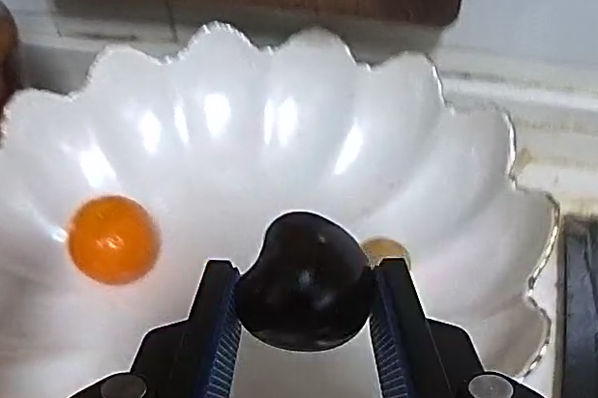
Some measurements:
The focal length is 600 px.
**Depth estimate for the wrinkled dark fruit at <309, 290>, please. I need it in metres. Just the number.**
0.111

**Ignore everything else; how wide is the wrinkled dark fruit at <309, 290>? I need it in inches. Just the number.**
1.0

